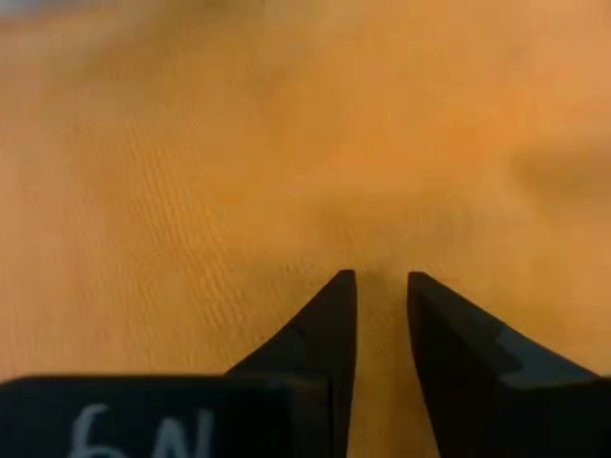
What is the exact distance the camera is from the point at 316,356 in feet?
0.210

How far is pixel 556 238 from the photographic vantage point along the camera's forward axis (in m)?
0.111

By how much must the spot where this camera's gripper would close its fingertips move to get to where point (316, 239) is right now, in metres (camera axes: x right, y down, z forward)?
(-0.018, -0.016, 0.011)

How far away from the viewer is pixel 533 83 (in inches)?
5.11

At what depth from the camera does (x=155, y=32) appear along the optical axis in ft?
0.494

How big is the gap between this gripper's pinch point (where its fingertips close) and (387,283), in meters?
0.006

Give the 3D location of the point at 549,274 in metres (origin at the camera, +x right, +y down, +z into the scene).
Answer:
(0.067, 0.013, 0.107)

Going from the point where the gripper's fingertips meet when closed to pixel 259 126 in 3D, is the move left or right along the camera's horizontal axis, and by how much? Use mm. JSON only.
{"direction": "left", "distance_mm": 36}

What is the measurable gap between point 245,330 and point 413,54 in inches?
4.15

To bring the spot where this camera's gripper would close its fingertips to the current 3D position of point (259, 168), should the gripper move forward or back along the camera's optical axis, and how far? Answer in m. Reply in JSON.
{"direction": "forward", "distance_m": 0.021}

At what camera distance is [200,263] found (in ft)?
0.394

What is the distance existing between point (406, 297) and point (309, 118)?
0.210 ft

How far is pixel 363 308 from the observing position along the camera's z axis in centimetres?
11.0

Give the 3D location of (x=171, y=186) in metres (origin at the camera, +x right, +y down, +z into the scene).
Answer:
(-0.040, -0.013, 0.129)

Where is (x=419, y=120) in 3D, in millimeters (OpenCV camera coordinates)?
(37, -35, 129)

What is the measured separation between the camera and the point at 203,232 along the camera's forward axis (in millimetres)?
123

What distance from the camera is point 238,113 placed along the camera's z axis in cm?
13.6

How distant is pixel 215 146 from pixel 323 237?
0.150 ft

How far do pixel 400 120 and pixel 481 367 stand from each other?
0.292 feet

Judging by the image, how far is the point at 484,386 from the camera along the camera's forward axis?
0.197 ft

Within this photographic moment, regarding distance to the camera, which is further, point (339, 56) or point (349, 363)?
point (339, 56)

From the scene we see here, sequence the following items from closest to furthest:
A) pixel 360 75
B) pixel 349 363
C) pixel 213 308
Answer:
pixel 349 363 → pixel 213 308 → pixel 360 75

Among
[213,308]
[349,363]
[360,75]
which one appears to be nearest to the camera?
[349,363]

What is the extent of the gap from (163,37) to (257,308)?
10.3 cm

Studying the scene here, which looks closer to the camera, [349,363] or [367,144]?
[349,363]

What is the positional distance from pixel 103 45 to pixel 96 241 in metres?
0.072

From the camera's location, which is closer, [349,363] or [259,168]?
[349,363]
